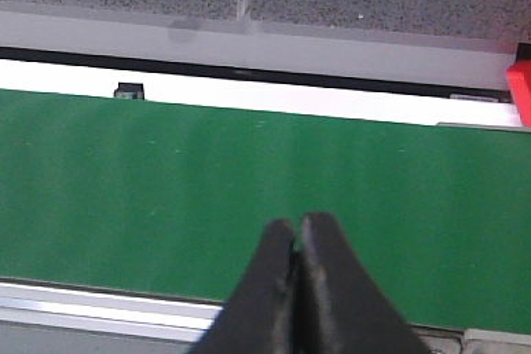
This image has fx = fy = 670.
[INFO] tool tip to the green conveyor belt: 8 inches.
